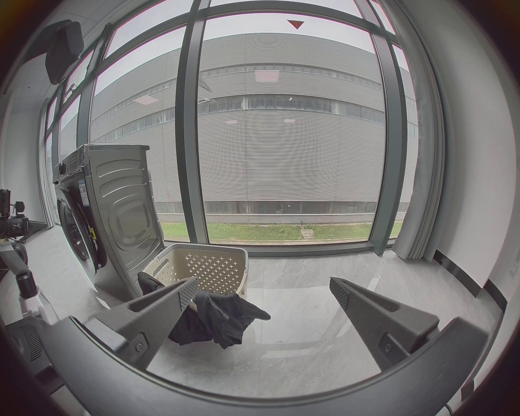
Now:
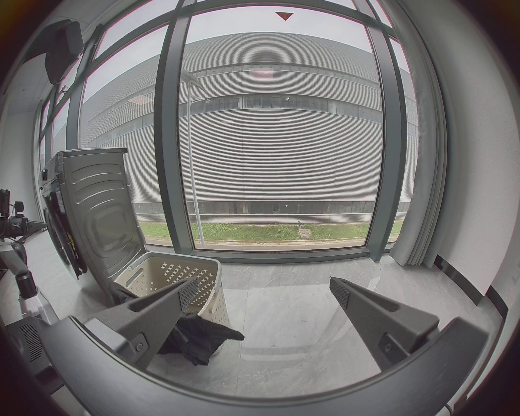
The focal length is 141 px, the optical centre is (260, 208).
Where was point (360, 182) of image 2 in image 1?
[362, 182]
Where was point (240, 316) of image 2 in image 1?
[258, 304]
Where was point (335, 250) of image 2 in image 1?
[340, 244]
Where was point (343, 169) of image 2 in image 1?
[349, 170]
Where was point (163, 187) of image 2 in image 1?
[183, 183]
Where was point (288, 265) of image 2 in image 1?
[298, 258]
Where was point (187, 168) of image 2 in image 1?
[205, 166]
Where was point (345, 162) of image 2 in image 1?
[350, 163]
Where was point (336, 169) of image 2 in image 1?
[342, 169]
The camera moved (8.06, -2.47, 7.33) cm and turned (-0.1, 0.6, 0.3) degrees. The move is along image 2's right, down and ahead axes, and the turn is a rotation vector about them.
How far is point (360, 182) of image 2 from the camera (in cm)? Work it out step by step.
In image 1: (362, 182)
Lens distortion: too large to triangulate
Estimated depth ≈ 84.3 cm
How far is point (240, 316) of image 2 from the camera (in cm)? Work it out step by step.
In image 1: (258, 304)
Lens distortion: too large to triangulate
Estimated depth ≈ 57.4 cm
